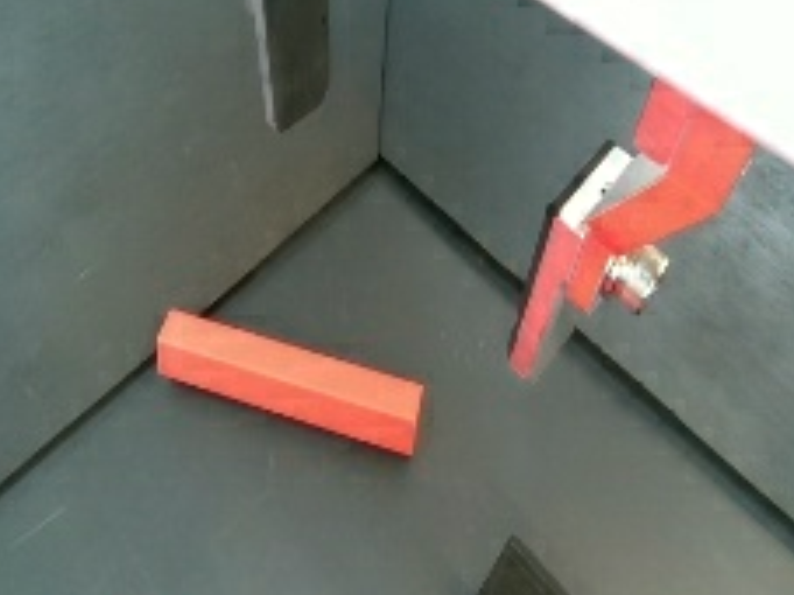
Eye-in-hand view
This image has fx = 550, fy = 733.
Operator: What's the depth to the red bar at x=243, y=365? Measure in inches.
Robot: 11.8in
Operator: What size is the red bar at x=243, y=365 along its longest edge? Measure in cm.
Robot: 14.9cm
